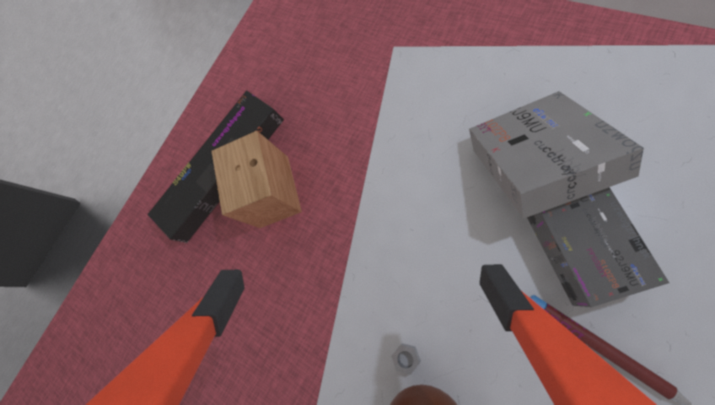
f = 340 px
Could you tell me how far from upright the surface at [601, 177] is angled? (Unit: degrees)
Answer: 31
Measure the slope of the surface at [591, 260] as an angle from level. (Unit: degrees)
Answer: 0
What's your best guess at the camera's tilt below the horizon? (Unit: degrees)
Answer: 68
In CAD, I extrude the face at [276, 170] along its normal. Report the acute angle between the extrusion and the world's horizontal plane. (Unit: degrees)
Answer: 0
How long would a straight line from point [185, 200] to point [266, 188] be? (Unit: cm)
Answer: 11.9
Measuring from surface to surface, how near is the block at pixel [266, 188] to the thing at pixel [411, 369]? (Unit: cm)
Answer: 14.9
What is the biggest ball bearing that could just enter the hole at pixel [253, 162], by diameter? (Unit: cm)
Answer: 0.8
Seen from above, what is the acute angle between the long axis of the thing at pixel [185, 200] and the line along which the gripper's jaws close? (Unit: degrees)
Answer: 50
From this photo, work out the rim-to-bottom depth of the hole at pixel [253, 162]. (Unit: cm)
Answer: 0.8
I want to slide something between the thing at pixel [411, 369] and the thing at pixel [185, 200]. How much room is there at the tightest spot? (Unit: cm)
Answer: 23.0
